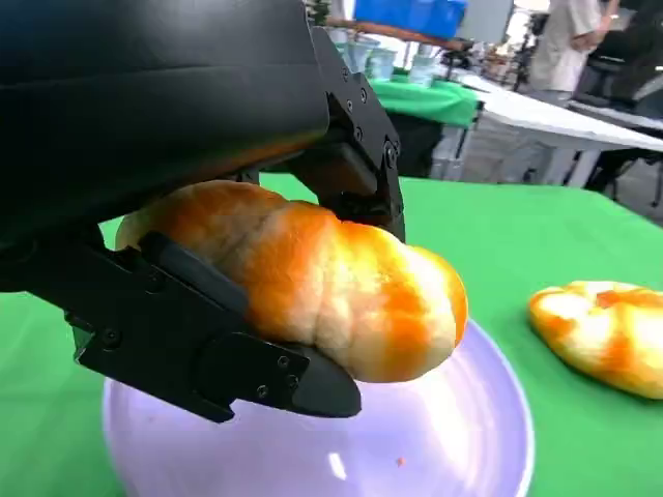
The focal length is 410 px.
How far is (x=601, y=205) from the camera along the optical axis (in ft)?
1.989

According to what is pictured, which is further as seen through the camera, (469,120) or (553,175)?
(553,175)

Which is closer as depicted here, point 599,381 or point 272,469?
point 272,469

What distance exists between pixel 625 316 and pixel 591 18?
2.505 meters

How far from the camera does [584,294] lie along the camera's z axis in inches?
11.52

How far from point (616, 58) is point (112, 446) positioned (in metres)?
3.255

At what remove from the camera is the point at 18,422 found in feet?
0.575

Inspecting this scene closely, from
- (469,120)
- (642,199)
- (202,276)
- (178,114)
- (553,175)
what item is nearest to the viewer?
(178,114)

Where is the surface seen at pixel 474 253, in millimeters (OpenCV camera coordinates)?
(134, 3, 396)

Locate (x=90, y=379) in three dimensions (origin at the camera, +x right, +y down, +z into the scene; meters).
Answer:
(-0.122, 0.064, 0.200)

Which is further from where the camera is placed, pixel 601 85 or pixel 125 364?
pixel 601 85

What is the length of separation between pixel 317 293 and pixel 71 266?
53mm

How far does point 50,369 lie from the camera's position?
0.664 feet

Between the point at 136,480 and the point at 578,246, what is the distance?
0.466 m

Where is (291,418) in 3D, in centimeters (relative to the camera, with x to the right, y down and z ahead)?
(-2.2, 8.2, 19.6)

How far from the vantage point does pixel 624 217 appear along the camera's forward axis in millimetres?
566

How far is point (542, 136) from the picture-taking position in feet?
3.189

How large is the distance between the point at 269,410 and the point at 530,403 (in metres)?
0.148

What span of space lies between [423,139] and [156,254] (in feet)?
2.830

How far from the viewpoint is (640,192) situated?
3.323 metres

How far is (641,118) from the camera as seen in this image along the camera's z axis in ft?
6.483

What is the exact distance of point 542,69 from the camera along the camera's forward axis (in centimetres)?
231.5

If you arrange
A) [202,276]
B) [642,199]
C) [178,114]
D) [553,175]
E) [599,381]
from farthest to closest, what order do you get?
[642,199] > [553,175] > [599,381] > [202,276] > [178,114]
